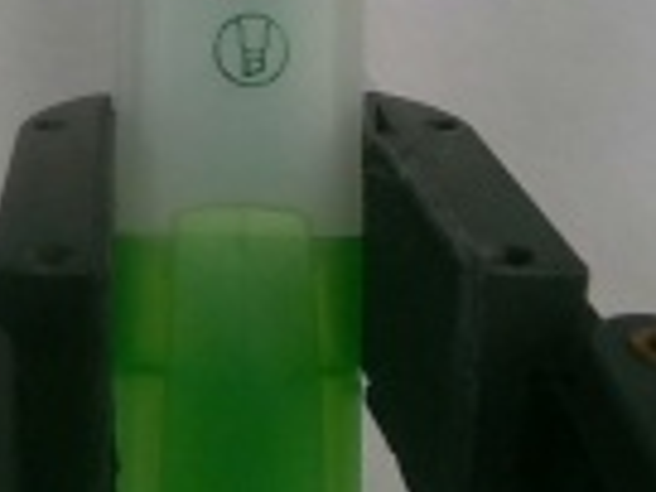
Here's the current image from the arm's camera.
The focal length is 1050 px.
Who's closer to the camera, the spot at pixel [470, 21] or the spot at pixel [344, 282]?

spot at pixel [344, 282]

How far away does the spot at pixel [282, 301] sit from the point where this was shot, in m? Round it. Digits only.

0.09

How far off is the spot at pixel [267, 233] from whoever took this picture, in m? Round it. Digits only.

0.09

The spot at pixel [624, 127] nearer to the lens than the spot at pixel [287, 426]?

No

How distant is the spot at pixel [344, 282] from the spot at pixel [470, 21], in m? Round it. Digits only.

0.10

